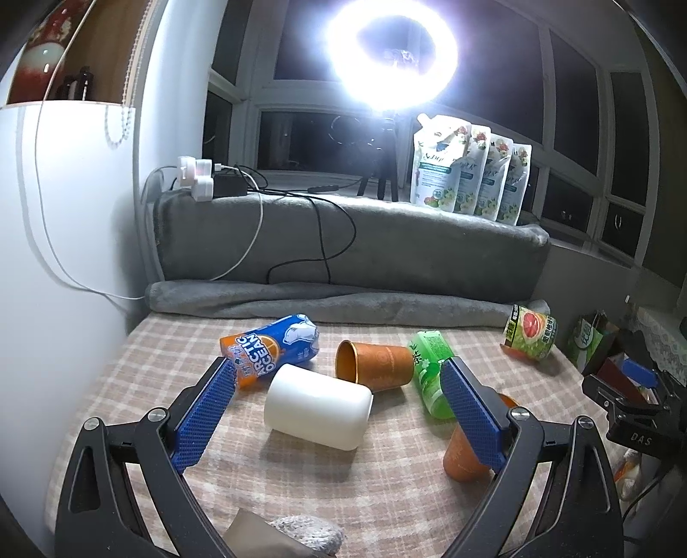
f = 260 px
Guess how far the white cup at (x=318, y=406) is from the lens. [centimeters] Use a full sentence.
The distance between the lens and the white cup at (x=318, y=406) is 22.1 centimeters.
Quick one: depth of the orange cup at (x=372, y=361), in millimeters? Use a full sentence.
The camera is separated from the orange cup at (x=372, y=361) by 290 millimeters.
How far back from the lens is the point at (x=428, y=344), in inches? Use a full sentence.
The range from the camera to the point at (x=428, y=344) is 13.1 inches.
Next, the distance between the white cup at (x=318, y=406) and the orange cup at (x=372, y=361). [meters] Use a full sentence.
The distance separating the white cup at (x=318, y=406) and the orange cup at (x=372, y=361) is roughly 0.092 meters.
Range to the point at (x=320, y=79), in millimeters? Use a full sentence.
The point at (x=320, y=79) lies at roughly 893 millimeters from the camera.
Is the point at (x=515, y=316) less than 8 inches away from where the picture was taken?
no
